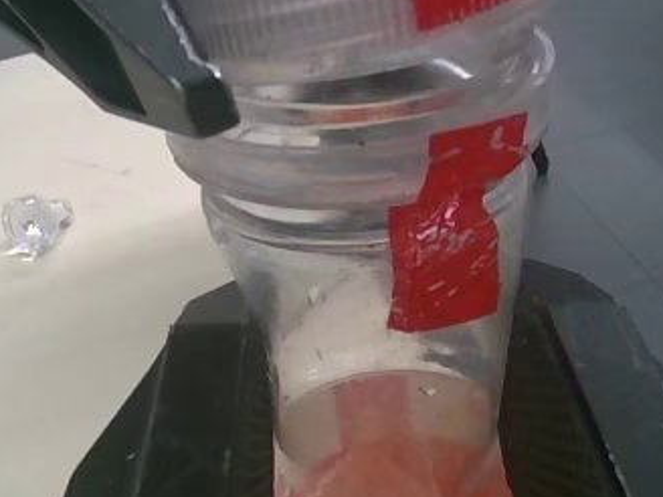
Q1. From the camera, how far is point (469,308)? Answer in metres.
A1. 0.072 metres

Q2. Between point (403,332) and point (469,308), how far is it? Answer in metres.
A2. 0.006 metres

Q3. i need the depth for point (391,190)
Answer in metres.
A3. 0.065 metres

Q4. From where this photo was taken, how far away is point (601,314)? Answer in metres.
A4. 0.073 metres

